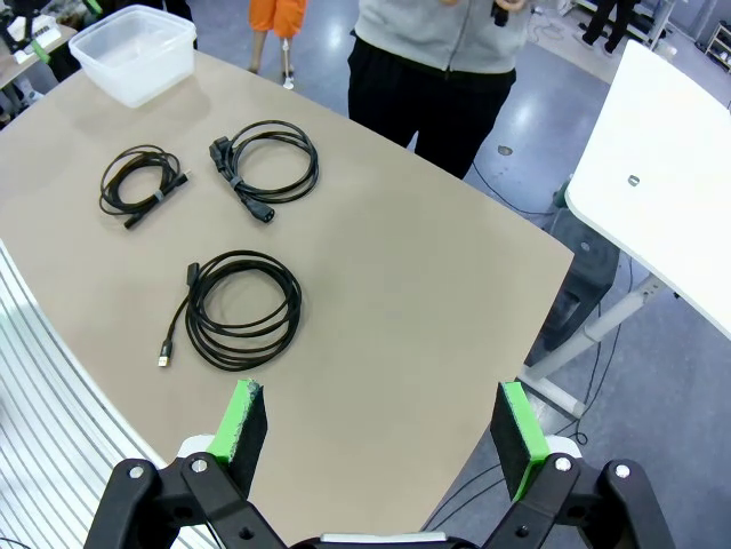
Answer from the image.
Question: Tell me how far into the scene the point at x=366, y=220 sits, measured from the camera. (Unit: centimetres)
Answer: About 60.5 cm

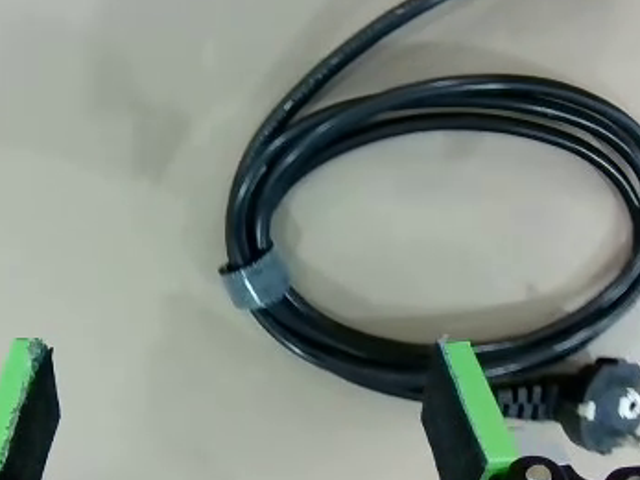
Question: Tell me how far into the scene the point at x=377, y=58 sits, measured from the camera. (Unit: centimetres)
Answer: About 19.8 cm

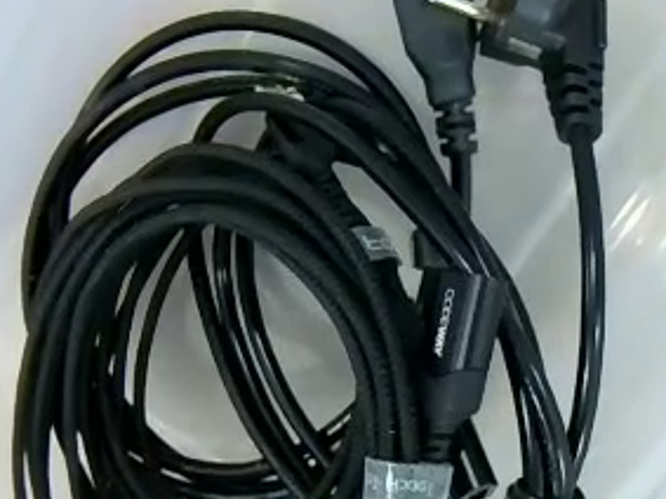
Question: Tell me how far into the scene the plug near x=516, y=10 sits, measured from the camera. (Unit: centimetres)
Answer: About 21.9 cm

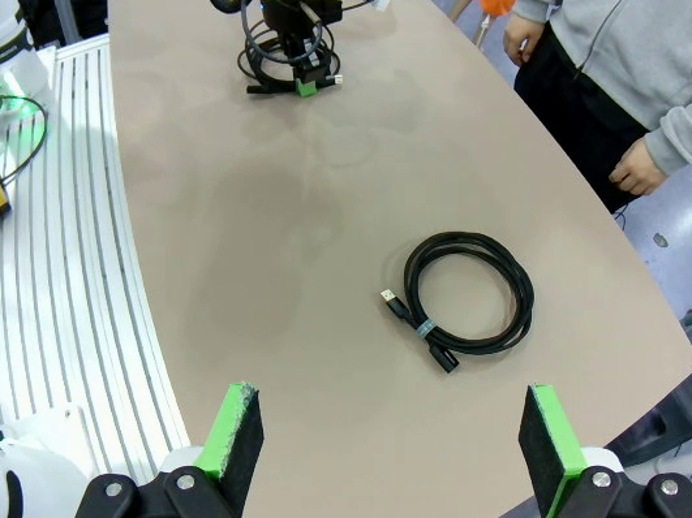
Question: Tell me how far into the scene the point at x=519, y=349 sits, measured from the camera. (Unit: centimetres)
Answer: About 48.1 cm

